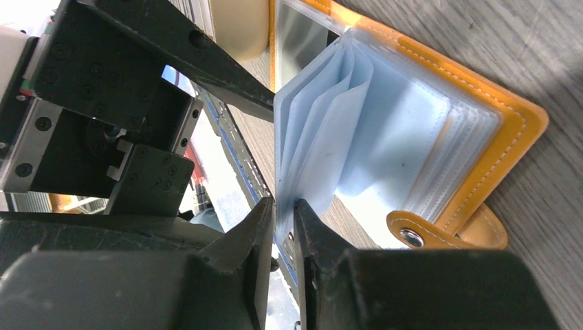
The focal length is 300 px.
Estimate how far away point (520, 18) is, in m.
0.081
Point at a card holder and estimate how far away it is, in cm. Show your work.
Location: (444, 130)
Endpoints: (276, 124), (546, 124)
Size in the image = 546 - 276 = 270 px
Real size ≈ 8.4 cm
Distance = focal length * real size / size in the image = 300 * 8.4 / 270 = 9.3 cm
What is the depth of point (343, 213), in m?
0.211
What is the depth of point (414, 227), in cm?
11.0
